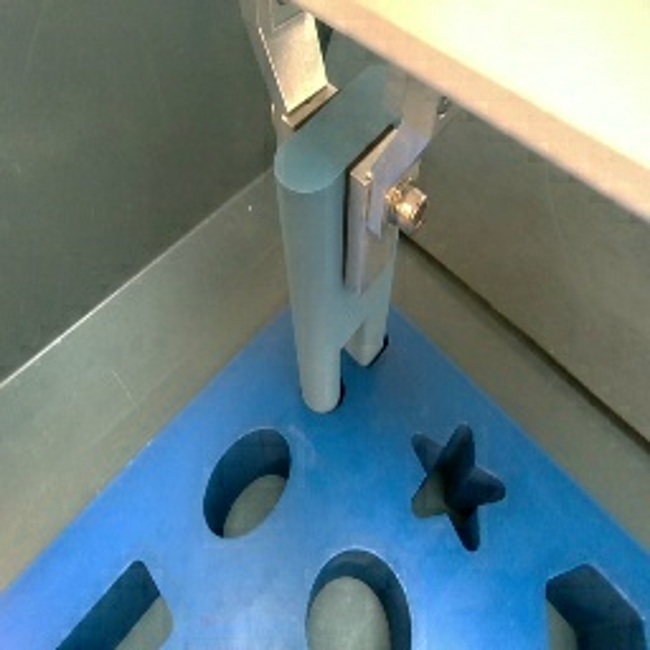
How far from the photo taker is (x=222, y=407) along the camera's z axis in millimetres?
213

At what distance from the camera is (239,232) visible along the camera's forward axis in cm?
33.4

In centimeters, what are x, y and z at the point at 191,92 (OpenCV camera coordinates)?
(-9.4, -13.0, 29.3)

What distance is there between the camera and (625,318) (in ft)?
0.833

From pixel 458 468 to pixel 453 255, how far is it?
139 millimetres

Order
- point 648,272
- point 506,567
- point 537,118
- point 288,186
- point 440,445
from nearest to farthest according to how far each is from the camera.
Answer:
point 537,118
point 288,186
point 506,567
point 440,445
point 648,272

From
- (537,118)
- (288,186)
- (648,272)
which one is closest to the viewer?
(537,118)

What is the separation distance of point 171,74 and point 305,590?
26.4 cm

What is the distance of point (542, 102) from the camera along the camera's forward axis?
0.200 ft

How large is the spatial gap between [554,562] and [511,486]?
30 mm

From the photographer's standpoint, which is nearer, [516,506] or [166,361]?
[516,506]

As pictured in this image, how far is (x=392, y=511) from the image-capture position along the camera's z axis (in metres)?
0.189

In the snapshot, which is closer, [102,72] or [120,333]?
[102,72]

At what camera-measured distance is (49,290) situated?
0.887 feet

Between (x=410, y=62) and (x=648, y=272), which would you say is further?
(x=648, y=272)

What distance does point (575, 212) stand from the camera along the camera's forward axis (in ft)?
0.866

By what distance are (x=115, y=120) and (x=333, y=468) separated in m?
0.224

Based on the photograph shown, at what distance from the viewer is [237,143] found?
1.104 ft

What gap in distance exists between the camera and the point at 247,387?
0.218 m

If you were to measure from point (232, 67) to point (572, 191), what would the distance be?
0.256 meters

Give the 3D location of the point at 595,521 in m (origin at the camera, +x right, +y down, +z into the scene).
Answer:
(0.132, 0.070, 0.186)

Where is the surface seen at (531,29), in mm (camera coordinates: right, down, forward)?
(35, -36, 63)

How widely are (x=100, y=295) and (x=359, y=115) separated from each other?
0.248 m
